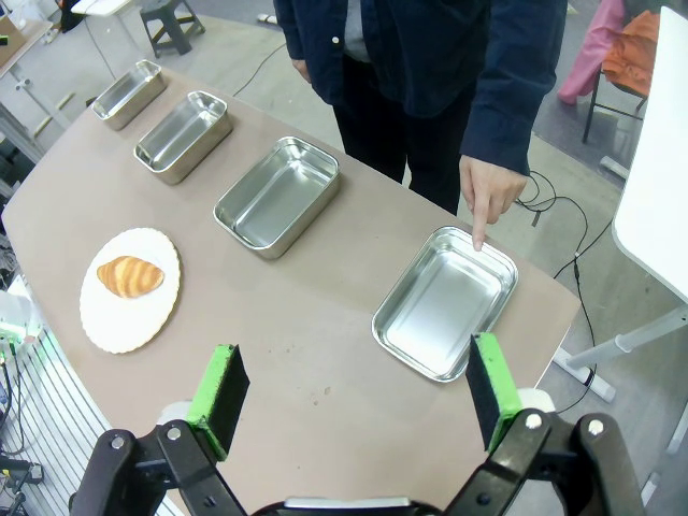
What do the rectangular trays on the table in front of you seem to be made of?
Shiny metal, perhaps stainless steel
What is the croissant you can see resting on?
A white plate
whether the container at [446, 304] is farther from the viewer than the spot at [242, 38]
no
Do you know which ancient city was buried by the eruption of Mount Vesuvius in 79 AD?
Pompeii
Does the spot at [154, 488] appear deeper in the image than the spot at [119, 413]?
no
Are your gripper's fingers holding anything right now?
No, they're empty
